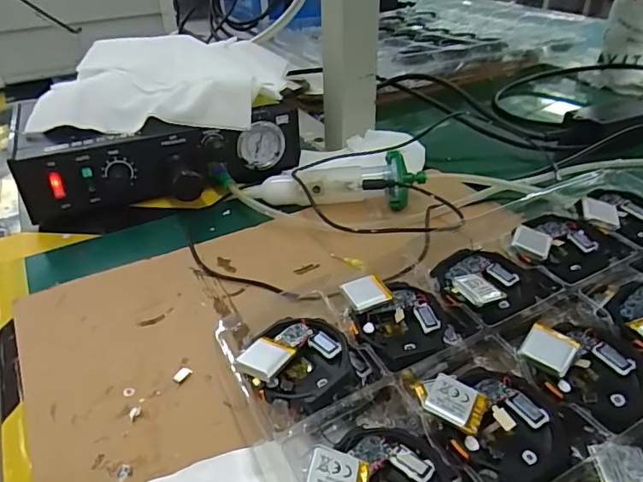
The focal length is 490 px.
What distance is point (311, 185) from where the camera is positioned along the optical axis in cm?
40.1

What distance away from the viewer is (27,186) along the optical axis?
38.9cm

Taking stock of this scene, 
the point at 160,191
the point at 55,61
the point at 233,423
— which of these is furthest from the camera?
the point at 55,61

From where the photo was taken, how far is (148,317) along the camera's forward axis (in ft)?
1.034

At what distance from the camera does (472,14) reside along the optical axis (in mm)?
923

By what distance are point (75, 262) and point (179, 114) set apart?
14.6cm

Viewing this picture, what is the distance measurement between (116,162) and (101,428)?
0.754 ft

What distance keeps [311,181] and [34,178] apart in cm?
21.7

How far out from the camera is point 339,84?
0.473 metres

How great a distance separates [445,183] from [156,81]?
272 mm

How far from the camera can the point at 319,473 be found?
184 millimetres

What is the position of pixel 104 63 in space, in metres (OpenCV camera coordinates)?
(-0.200, -0.163, 0.455)

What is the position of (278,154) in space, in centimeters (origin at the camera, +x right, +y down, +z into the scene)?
(-4.1, -8.2, 46.7)

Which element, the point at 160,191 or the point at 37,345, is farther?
the point at 160,191

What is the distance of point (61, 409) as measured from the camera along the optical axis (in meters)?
0.258

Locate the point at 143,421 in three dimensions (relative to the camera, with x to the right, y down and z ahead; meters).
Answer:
(-0.092, 0.093, 0.254)

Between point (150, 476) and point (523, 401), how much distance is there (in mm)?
174

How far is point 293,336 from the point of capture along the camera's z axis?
0.248 metres

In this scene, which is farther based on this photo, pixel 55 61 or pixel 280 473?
pixel 55 61

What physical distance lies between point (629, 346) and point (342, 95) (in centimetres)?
32.8

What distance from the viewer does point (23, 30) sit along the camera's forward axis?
0.683m

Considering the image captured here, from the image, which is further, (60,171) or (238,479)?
(60,171)

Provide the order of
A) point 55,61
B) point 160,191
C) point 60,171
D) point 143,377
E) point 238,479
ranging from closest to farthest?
point 238,479 < point 143,377 < point 60,171 < point 160,191 < point 55,61
